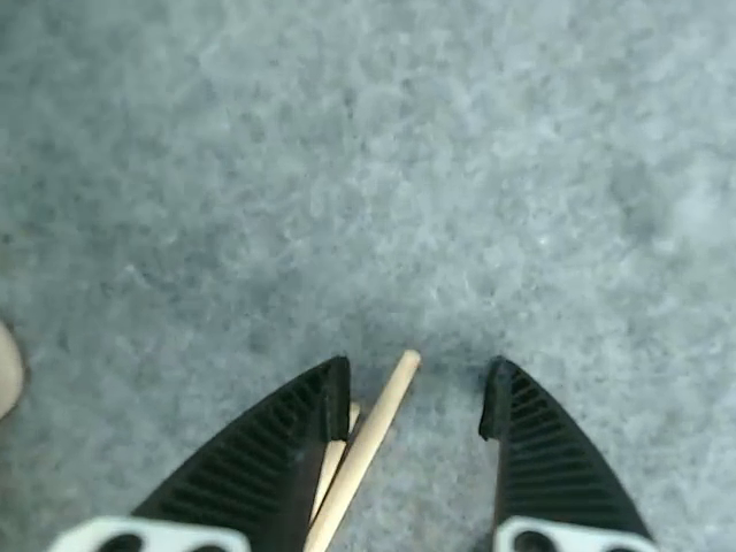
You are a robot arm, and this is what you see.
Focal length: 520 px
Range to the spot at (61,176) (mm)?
117 mm
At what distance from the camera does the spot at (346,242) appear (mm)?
116 mm
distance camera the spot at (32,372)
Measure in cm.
13.2 cm
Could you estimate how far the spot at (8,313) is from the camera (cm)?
12.8 cm
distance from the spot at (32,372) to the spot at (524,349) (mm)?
122 mm
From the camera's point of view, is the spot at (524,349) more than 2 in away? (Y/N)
Y
